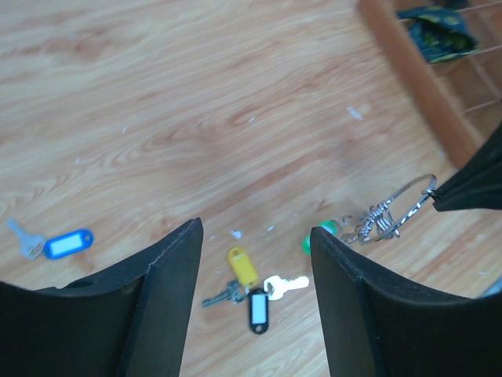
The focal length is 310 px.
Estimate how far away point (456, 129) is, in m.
0.433
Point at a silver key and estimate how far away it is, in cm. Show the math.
Position in the image: (232, 294)
Edge pixels: (208, 306), (239, 289)
Span in the image = √((239 - 208)² + (306 - 289)²) = 35 px
True span ≈ 3.9 cm
Distance = focal length × true span / span in the image = 310 × 3.9 / 35 = 34.5 cm
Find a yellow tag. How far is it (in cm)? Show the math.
Position in the image: (246, 274)
Edge pixels: (233, 248), (253, 287)
Span in the image = √((253 - 233)² + (287 - 248)²) = 44 px
True span ≈ 4.9 cm
Distance = focal length × true span / span in the image = 310 × 4.9 / 44 = 34.5 cm
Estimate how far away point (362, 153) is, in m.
0.433
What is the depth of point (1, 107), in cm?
36.6
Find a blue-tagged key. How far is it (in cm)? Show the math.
Position in the image: (75, 241)
Edge pixels: (65, 234), (72, 254)
Span in the image = √((72 - 65)² + (254 - 234)²) = 21 px
True span ≈ 2.3 cm
Distance = focal length × true span / span in the image = 310 × 2.3 / 21 = 34.0 cm
